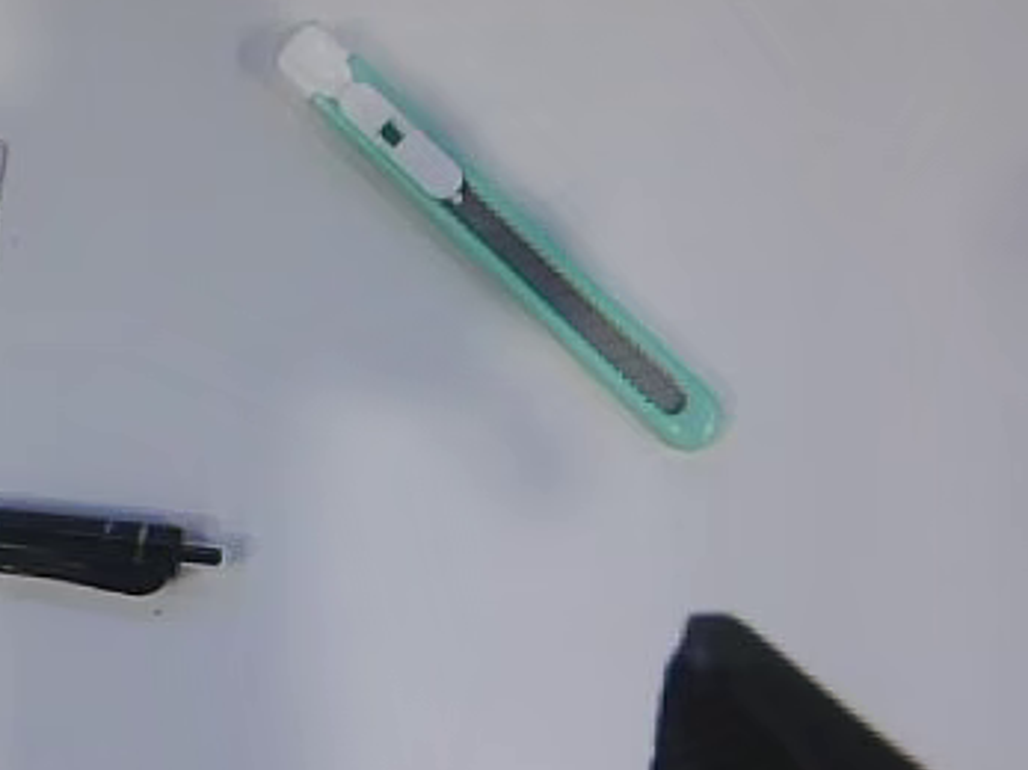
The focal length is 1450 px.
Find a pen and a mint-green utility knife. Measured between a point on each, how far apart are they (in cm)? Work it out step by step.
Pen: pixel (117, 555), depth ≈ 31.8 cm
Mint-green utility knife: pixel (348, 90), depth ≈ 32.1 cm
Gap across the image ≈ 11.4 cm
Depth gap = 32.1 − 31.8 = 0.3 cm
Straight-line distance = √(gap across the image² + depth gap²) = √(11.4² + 0.3²) = 11.4 cm
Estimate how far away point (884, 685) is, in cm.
31.7
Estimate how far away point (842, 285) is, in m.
0.325
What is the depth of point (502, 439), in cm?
32.6
